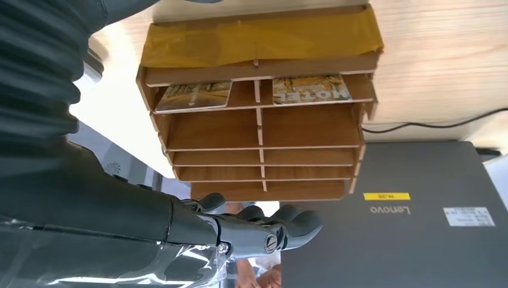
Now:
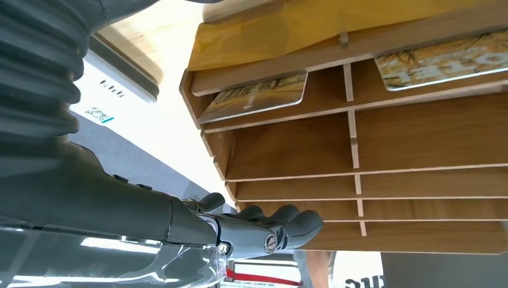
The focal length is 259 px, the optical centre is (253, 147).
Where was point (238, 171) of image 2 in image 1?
[176, 143]
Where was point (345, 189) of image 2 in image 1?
[253, 159]
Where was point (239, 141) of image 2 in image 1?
[177, 120]
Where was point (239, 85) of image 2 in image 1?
[183, 83]
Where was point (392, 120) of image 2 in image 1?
[286, 114]
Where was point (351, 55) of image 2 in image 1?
[260, 75]
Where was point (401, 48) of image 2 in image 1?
[287, 76]
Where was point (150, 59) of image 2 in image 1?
[97, 41]
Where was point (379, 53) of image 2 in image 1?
[275, 76]
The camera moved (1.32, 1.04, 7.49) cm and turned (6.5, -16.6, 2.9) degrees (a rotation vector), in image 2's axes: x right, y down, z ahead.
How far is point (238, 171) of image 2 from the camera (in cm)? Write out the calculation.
Match in image 1: (176, 143)
Lens distortion: small
Corrected for the turn = (176, 143) rotated by (-6.5, 16.6, -2.9) degrees = (254, 174)
Disparity in x = 254 - 238 = 16 px
Pixels from centre = 254 - 253 = 1 px
Depth = (focal length * move right - pixels from centre * move ahead) / disparity = (259 * 1.32 - 1 * 7.49) / 16 = (341.88 - 7.49) / 16 = 334.39 / 16 = 20.9 cm
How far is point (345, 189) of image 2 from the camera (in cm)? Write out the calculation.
Match in image 1: (253, 159)
Lens distortion: small
Corrected for the turn = (253, 159) rotated by (-6.5, 16.6, -2.9) degrees = (332, 188)
Disparity in x = 332 - 345 = -13 px
Pixels from centre = 332 - 253 = 79 px
Depth = (focal length * move right - pixels from centre * move ahead) / disparity = (259 * 1.32 - 79 * 7.49) / (-13) = (341.88 - 591.71) / (-13) = -249.83 / (-13) = 19.2 cm
